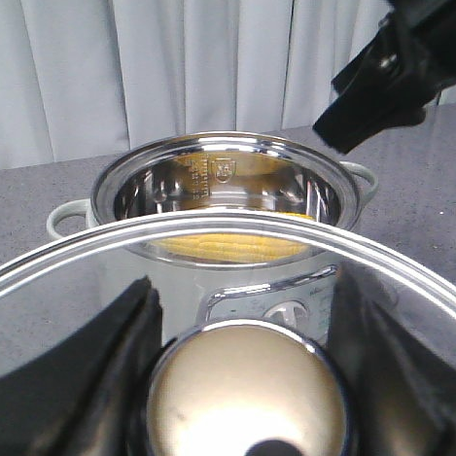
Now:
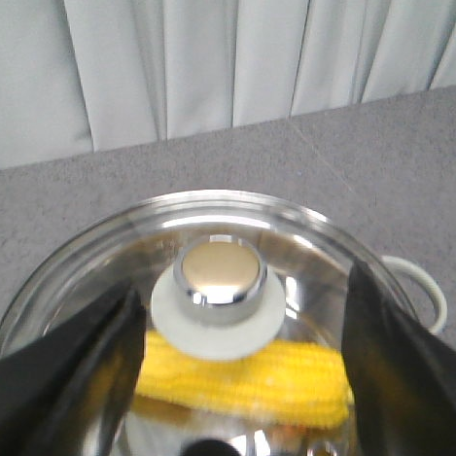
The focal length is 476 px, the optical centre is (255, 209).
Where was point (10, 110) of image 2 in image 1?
[72, 112]
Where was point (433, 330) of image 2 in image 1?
[370, 190]
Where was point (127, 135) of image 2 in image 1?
[155, 138]
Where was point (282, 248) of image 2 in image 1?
[272, 163]
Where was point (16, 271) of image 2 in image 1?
[77, 216]
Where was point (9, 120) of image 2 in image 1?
[70, 120]
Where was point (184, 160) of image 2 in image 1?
hidden
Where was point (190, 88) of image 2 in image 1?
[203, 102]
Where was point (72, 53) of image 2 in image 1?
[119, 71]
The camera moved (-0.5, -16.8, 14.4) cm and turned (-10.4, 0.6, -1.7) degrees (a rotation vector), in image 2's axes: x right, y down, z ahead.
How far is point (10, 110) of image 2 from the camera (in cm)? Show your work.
Match in image 1: (72, 112)
Lens distortion: small
Corrected for the turn = (72, 112) rotated by (10.4, -0.6, 1.7) degrees = (60, 11)
Shift in y = 11 - 110 = -99 px
Pixels from centre = 11 - 209 = -198 px
Depth = (focal length * move down - pixels from centre * move ahead) / shift = (476 * (-16.8) - (-198) * 14.4) / (-99) = (-7996.8 - (-2851.2)) / (-99) = -5145.6 / (-99) = 52.0 cm
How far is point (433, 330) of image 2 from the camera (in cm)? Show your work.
Match in image 1: (370, 190)
Lens distortion: small
Corrected for the turn = (370, 190) rotated by (10.4, -0.6, 1.7) degrees = (369, 105)
Shift in y = 105 - 330 = -225 px
Pixels from centre = 105 - 209 = -104 px
Depth = (focal length * move down - pixels from centre * move ahead) / shift = (476 * (-16.8) - (-104) * 14.4) / (-225) = (-7996.8 - (-1497.6)) / (-225) = -6499.2 / (-225) = 28.9 cm
